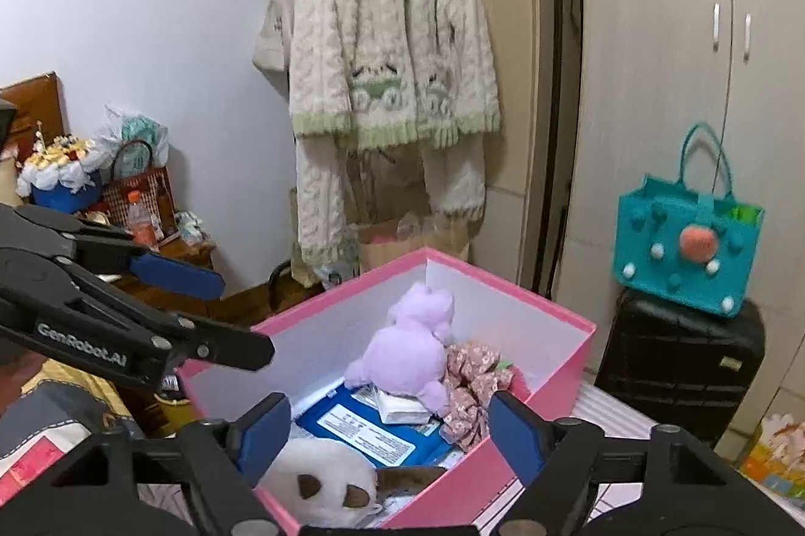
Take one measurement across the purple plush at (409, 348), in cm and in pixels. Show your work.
True size ≈ 10.2 cm
Edge pixels: (395, 394), (429, 287)
Apparent size = √((429 - 395)² + (394 - 287)²) = 112 px
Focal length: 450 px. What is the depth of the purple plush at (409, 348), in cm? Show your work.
Distance from the camera = focal length · true size / apparent size = 450 · 10.2 / 112 = 41.0 cm
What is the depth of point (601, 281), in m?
1.087
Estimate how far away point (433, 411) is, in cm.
36.8
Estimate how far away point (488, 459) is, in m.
0.281
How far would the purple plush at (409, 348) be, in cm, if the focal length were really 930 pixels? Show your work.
Distance from the camera = focal length · true size / apparent size = 930 · 10.2 / 112 = 84.7 cm
